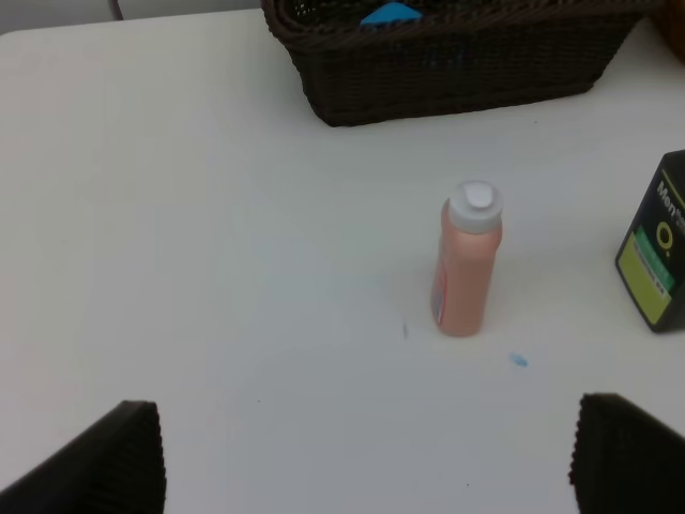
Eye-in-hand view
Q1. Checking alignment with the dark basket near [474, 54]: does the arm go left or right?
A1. right

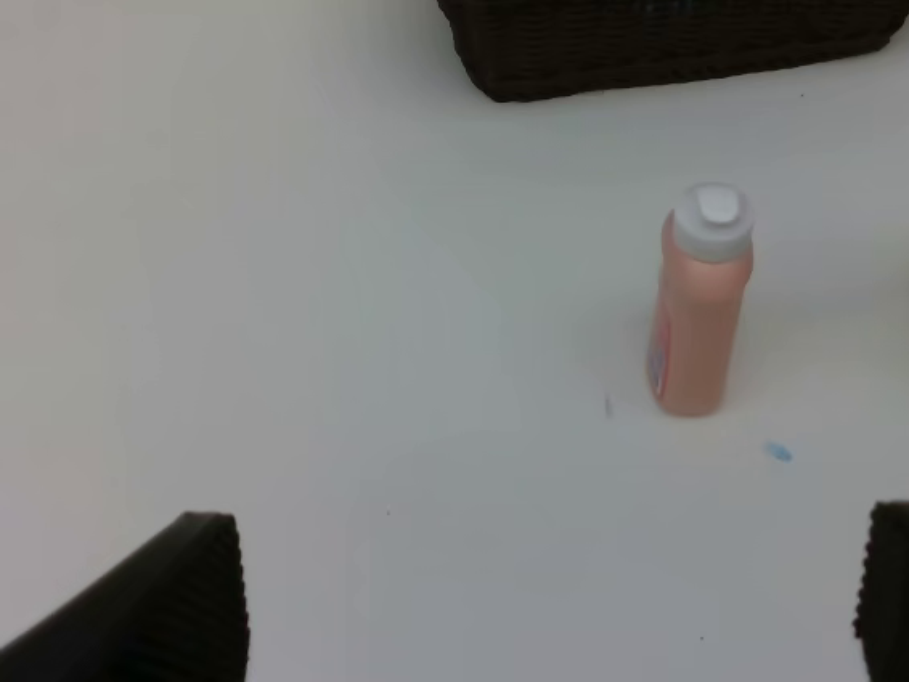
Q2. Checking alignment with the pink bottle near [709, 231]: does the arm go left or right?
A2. right

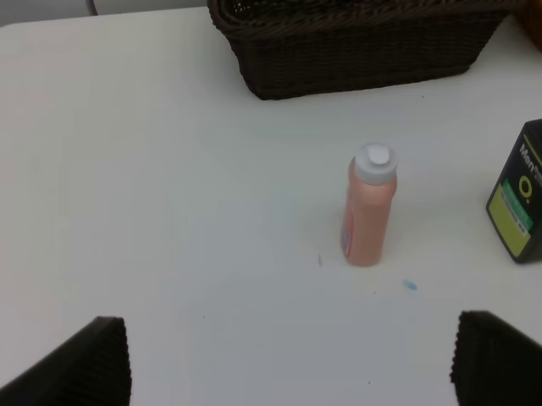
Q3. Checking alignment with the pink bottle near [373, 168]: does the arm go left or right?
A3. right

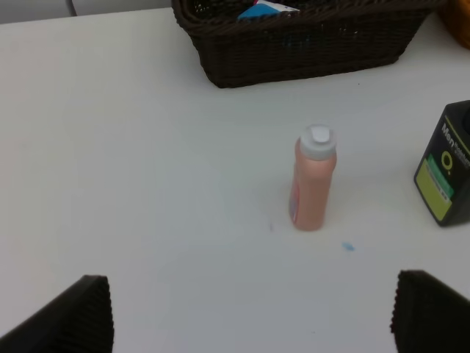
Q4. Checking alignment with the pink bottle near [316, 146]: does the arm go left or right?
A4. right

